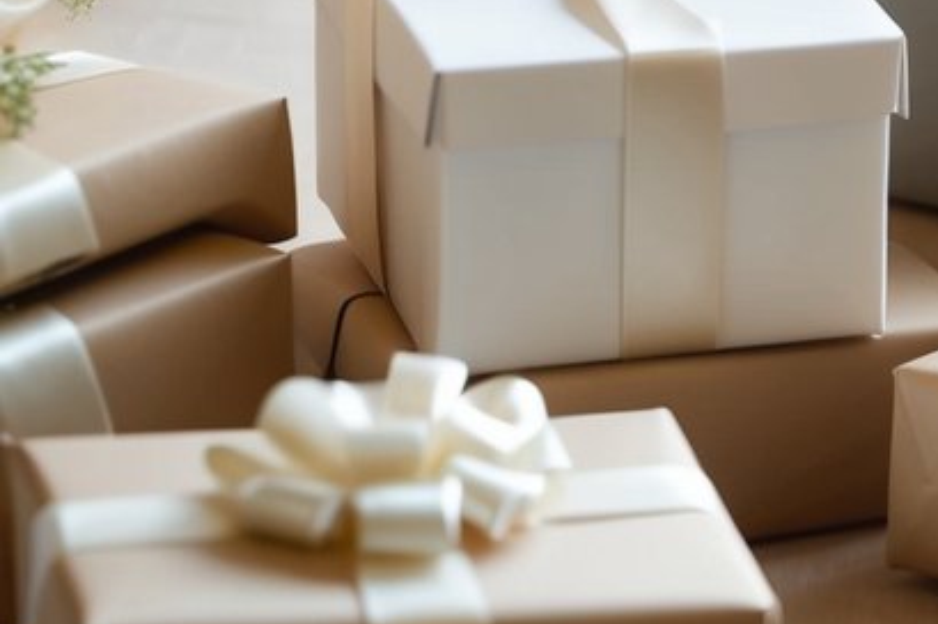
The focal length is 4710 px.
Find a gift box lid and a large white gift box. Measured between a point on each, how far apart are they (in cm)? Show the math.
Gift box lid: pixel (572, 53), depth ≈ 184.6 cm
Large white gift box: pixel (599, 111), depth ≈ 185.0 cm
Gap across the image ≈ 2.6 cm
Depth gap = 185.0 − 184.6 = 0.4 cm
Total distance = √(gap across the image² + depth gap²) = √(2.6² + 0.4²) = 2.6 cm
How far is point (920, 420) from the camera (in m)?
1.84
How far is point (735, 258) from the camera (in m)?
1.88
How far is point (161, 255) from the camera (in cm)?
187.6
